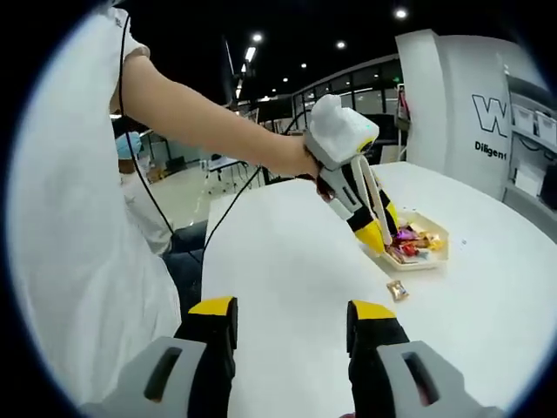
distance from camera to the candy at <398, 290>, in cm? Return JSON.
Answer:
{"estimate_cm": 25.5}
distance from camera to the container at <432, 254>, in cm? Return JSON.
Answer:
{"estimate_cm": 29.7}
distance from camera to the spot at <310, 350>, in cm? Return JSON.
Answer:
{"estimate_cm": 20.2}
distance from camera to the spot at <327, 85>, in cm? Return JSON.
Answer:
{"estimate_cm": 401.3}
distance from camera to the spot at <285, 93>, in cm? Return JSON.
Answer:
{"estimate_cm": 474.5}
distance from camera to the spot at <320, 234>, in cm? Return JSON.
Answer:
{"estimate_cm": 44.3}
